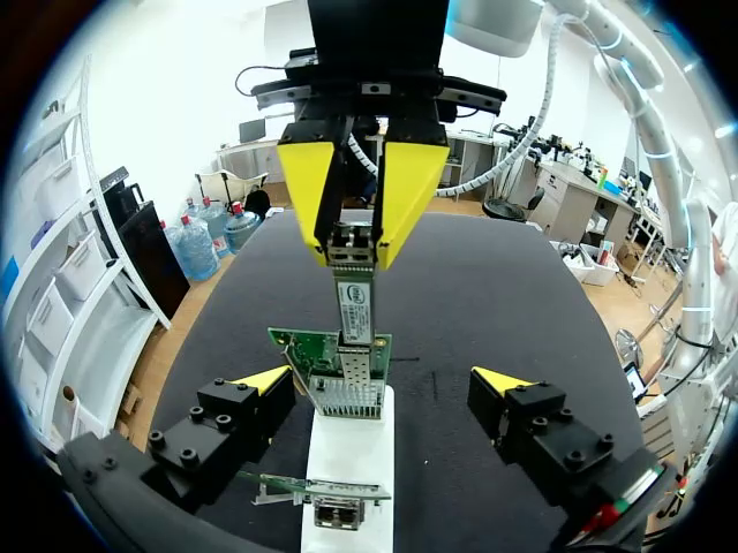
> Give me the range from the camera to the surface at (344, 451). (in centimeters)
around 18.5 centimetres
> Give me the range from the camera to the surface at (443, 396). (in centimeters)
around 23.6 centimetres
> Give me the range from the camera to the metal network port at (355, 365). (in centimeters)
around 13.0 centimetres
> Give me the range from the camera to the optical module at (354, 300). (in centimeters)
around 10.4 centimetres
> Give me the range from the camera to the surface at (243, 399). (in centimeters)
around 6.1 centimetres
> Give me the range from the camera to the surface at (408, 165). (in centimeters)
around 9.6 centimetres
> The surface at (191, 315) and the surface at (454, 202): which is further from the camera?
the surface at (454, 202)
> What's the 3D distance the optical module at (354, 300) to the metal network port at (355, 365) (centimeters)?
around 4.7 centimetres
